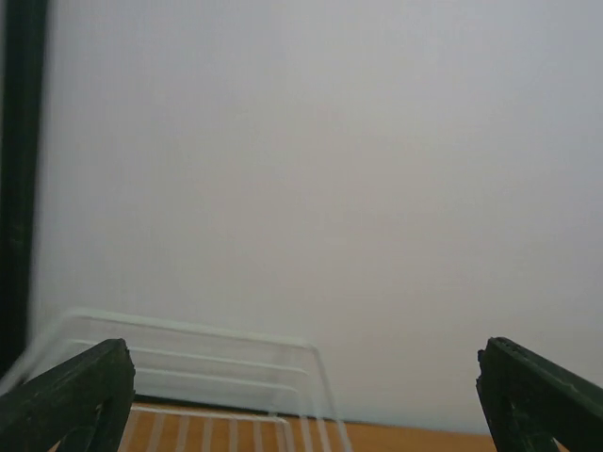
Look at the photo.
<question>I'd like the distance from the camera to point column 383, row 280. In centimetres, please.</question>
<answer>roughly 48.0 centimetres</answer>
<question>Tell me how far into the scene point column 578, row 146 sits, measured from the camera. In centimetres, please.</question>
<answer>roughly 45.1 centimetres</answer>
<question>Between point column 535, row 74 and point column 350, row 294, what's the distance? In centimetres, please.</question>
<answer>roughly 33.7 centimetres</answer>
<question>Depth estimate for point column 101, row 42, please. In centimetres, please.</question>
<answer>roughly 35.7 centimetres</answer>
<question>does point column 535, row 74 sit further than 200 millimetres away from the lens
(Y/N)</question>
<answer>Y</answer>
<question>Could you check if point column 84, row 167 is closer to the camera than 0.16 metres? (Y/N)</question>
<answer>N</answer>
